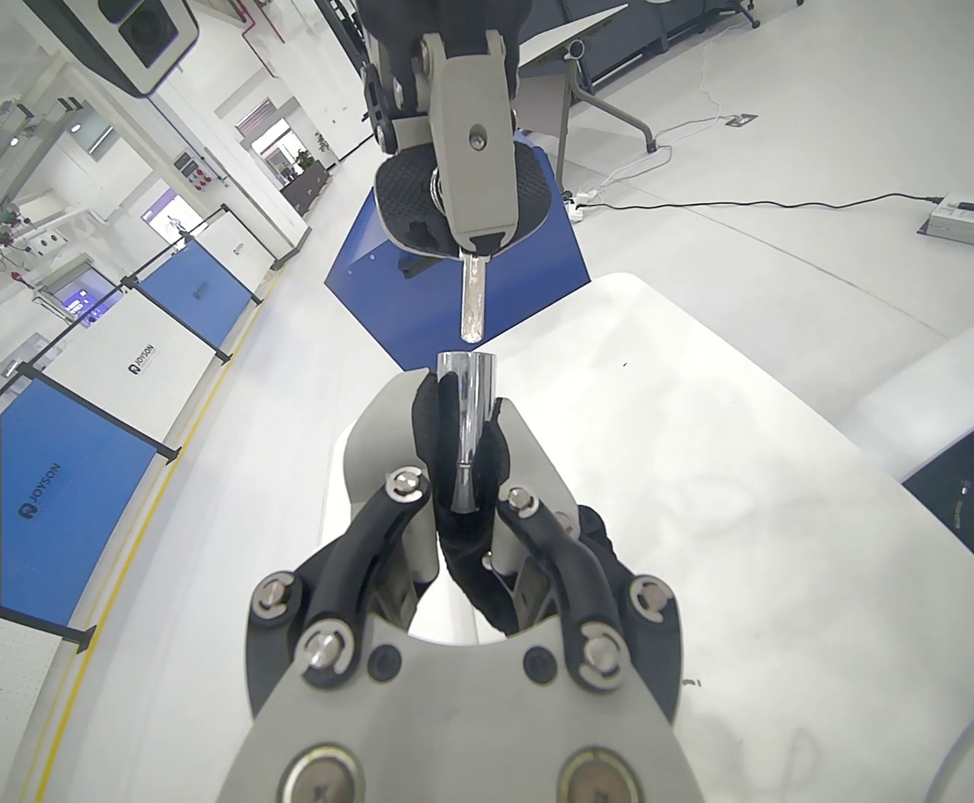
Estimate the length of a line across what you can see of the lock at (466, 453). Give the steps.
Real size: about 4.8 cm
Opposite edges: (466, 351), (466, 513)
Apparent size = 513 - 351 = 162 px
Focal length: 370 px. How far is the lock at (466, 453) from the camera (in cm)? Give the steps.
Depth = focal length * real size / apparent size = 370 * 4.8 / 162 = 11.0 cm
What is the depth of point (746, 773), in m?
0.202
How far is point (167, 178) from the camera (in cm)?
443.4
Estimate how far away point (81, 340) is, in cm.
273.8
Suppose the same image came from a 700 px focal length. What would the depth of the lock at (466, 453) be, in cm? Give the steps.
Depth = focal length * real size / apparent size = 700 * 4.8 / 162 = 20.7 cm
